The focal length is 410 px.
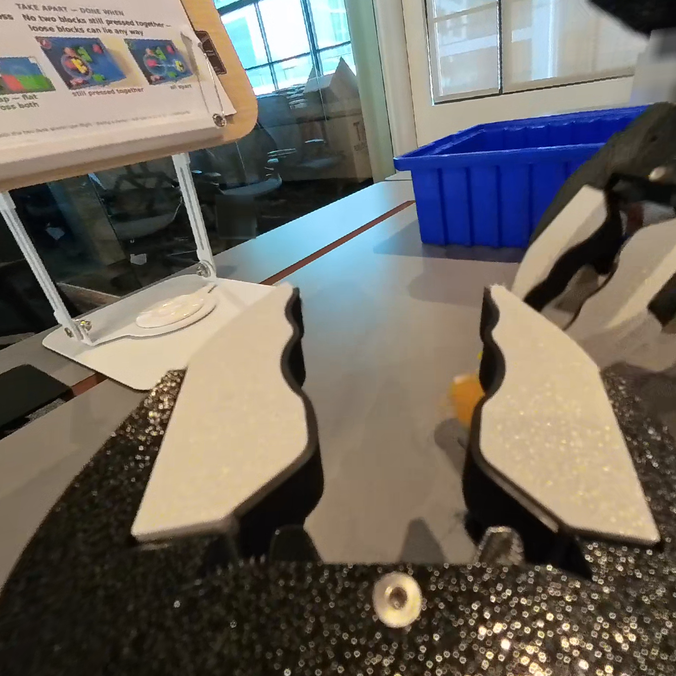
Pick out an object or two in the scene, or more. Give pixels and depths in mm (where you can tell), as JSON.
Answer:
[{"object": "blue bin", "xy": [485, 188], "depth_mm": 395}, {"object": "orange block", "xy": [464, 401]}]

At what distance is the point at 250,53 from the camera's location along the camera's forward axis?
486.9 centimetres

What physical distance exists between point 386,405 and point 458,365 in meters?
0.058

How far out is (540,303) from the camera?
197mm

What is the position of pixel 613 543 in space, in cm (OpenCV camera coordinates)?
(4.1, 3.0, 5.7)

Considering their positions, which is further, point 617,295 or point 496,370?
point 617,295

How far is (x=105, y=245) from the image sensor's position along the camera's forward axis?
3178 mm

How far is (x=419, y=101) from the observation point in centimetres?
399.9

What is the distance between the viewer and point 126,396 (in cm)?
32.8

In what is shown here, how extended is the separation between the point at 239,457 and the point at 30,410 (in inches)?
13.22

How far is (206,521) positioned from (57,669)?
2.0 cm

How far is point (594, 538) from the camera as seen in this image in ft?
0.188

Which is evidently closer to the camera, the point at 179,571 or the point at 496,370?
the point at 179,571

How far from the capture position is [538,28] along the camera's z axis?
3.134 m

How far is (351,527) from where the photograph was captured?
18.7cm

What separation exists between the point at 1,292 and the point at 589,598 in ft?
4.401

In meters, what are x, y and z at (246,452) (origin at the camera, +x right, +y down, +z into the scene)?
(-0.015, 0.020, 0.076)
